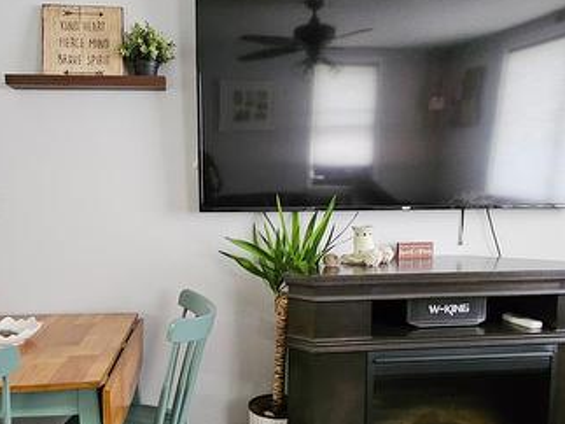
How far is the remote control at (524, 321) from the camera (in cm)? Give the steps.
Edges: (502, 318), (542, 327)
True span parallel to the image plane: about 15.8 cm
Span in pixels = sqrt((542 - 502)^2 + (327 - 318)^2) = 41 px
Focal length: about 480 px
Depth = focal length * true span / span in pixels = 480 * 15.8 / 41 = 185.0 cm
